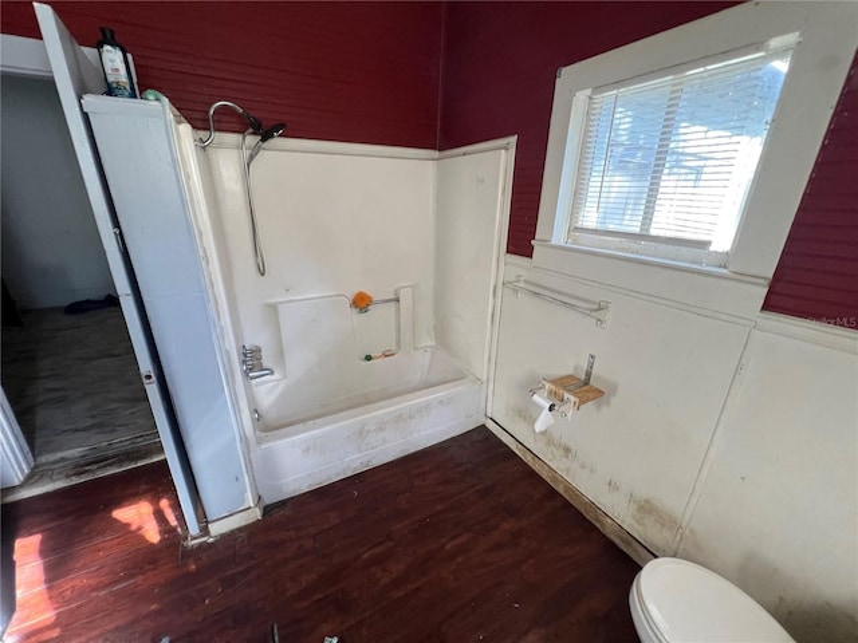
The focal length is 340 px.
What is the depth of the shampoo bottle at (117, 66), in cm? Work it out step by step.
Edge pixels: (107, 27), (123, 97)
Physical size ≈ 21.2 cm
Apparent size = √((123 - 107)² + (97 - 27)²) = 72 px
Distance = focal length × physical size / apparent size = 340 × 21.2 / 72 = 100.1 cm
